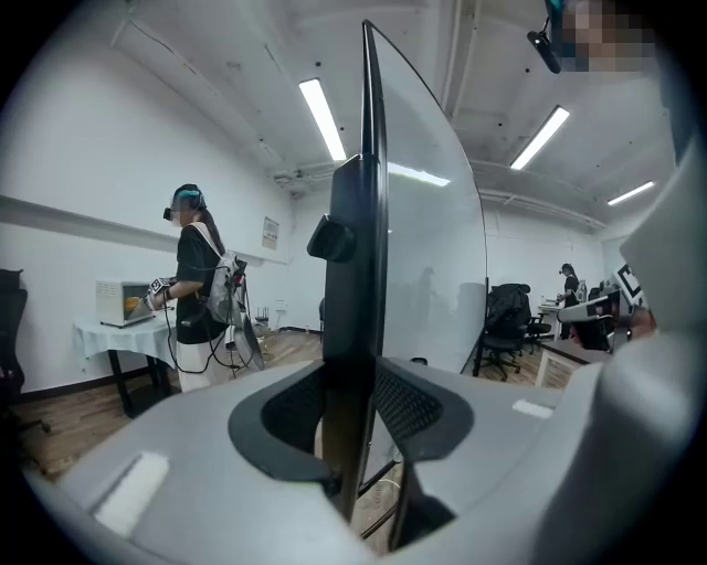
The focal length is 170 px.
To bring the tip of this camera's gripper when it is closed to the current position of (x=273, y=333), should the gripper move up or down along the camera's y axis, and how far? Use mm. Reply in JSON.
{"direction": "down", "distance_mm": 1081}

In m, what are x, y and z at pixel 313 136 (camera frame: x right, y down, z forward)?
(-0.612, -2.352, 2.183)

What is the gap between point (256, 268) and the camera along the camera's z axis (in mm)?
2785

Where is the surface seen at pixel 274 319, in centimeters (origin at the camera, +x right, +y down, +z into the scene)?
(-161.4, 84.3, 329.7)

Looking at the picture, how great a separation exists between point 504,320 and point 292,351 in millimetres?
3227

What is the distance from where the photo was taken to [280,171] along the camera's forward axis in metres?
2.63

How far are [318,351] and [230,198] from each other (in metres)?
2.79

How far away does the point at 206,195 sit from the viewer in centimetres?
162.3

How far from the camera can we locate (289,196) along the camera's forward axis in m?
3.46

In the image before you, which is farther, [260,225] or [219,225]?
[260,225]

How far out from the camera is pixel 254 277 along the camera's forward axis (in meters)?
2.75

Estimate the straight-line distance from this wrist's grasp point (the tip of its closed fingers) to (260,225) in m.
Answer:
3.24

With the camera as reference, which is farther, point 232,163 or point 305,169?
point 305,169

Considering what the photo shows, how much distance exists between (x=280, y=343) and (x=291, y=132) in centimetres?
360.6

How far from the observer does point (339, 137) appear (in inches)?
68.33

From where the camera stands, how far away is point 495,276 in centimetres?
274.5

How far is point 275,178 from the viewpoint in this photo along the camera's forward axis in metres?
2.85

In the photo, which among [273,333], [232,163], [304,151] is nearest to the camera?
[232,163]

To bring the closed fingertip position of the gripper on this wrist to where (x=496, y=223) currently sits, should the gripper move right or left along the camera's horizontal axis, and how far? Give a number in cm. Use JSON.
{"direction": "right", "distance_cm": 308.6}

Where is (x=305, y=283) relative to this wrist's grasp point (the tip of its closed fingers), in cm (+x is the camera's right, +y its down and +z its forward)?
(-100.8, 1.8, 348.8)

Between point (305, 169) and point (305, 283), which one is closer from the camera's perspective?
point (305, 169)

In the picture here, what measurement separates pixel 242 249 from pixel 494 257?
15.389 ft

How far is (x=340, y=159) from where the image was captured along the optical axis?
7.001ft

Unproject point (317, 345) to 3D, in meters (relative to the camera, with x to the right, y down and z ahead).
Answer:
(-0.599, 1.201, 2.861)

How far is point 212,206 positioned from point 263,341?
220.0 cm

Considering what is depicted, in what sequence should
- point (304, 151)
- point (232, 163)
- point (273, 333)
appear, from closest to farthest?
point (232, 163)
point (304, 151)
point (273, 333)

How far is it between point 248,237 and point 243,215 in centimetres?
37.0
